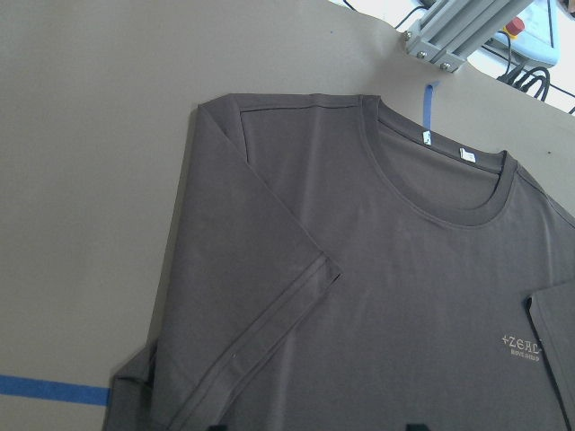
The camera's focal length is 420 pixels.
(1) Locate the chest lettering and estimate the distance from the camera (cm). Format: JSON
Solution: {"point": [522, 347], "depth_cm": 39.7}
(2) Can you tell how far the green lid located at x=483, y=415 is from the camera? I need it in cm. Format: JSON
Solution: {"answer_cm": null}
(3) How much extra depth does the point at x=302, y=60 have over the point at x=404, y=373? I need it in cm. Format: JSON
Solution: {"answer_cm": 6.5}
(4) Does this frame include the collar? Format: JSON
Solution: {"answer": true}
